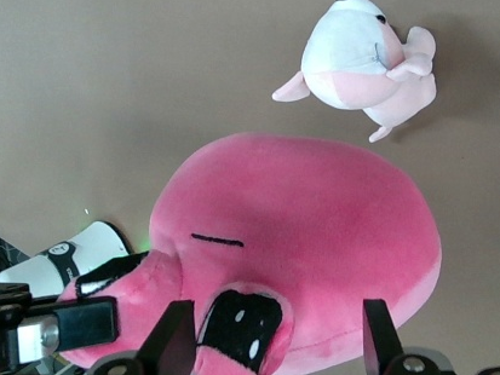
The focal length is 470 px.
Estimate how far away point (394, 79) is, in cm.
45.0
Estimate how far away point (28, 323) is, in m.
0.220
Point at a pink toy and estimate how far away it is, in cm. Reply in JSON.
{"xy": [276, 231], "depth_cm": 22.5}
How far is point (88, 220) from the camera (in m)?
1.111
